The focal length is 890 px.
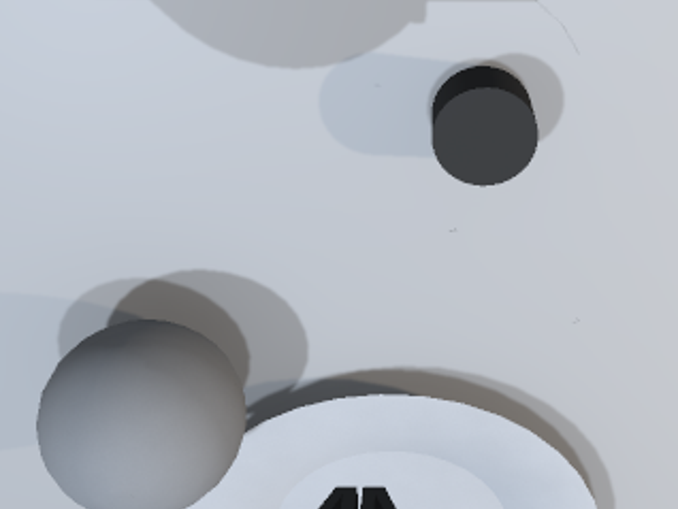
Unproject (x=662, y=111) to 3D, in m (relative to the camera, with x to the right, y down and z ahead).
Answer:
(0.104, -0.046, 0.275)

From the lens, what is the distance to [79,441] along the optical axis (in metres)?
0.284

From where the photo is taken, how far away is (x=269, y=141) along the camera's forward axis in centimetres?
29.4

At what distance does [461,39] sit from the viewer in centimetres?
27.0

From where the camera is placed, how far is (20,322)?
34.0 centimetres

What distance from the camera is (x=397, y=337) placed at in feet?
1.085

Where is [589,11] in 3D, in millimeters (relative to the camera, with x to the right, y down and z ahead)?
(76, -73, 261)

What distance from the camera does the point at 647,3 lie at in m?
0.258

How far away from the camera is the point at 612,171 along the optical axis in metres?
0.288

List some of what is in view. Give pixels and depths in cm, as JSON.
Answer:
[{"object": "ball", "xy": [141, 420], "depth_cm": 28.2}, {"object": "cap", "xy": [482, 126], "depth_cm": 26.4}, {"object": "plate", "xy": [444, 484], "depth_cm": 36.2}]

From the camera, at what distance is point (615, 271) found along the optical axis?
308 mm
